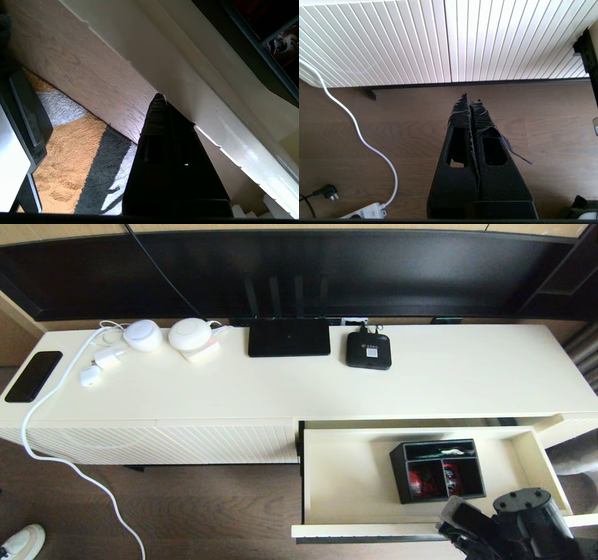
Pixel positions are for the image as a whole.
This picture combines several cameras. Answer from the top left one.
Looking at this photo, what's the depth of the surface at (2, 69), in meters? 0.263 meters, roughly.
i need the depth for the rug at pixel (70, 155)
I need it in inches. 22.7 inches, roughly.
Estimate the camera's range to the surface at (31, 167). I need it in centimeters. Depth: 32.2 centimeters.
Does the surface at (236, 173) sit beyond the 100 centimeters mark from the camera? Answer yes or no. no
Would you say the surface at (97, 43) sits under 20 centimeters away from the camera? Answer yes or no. no
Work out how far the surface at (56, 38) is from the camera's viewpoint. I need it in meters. 0.452 meters.
